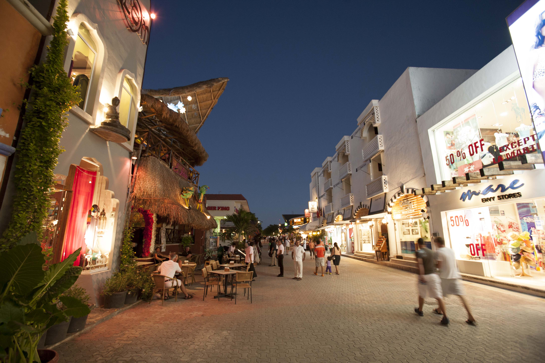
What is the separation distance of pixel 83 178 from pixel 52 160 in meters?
3.10

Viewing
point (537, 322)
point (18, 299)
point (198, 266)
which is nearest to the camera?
point (18, 299)

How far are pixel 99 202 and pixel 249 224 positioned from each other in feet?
48.7

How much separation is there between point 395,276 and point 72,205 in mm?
12541

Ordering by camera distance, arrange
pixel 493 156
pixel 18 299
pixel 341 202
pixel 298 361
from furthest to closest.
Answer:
pixel 341 202 > pixel 493 156 > pixel 298 361 > pixel 18 299

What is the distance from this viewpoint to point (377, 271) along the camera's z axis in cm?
1364

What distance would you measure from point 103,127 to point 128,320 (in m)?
4.46

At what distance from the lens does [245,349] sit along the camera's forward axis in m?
4.16

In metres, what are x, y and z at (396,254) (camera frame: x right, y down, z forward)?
(7.87, 4.65, 16.30)

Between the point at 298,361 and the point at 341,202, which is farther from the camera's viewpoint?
the point at 341,202

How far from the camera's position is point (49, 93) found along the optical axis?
433 centimetres

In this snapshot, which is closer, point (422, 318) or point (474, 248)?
point (422, 318)

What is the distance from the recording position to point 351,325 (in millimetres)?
5266

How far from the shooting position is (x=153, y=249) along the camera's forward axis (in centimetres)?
1187

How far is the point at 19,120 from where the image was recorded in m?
4.17

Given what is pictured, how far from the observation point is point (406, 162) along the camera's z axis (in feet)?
48.0

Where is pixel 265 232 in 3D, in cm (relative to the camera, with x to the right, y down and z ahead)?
(-138, 1084, 5397)

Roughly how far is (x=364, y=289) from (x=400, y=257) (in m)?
8.00

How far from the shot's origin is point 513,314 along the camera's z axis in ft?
18.5

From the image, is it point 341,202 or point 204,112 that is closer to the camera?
point 204,112

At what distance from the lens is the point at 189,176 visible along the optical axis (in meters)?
15.5

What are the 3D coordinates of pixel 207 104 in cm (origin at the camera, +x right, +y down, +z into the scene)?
(-393, -467, 1543)

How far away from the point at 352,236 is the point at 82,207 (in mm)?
22502
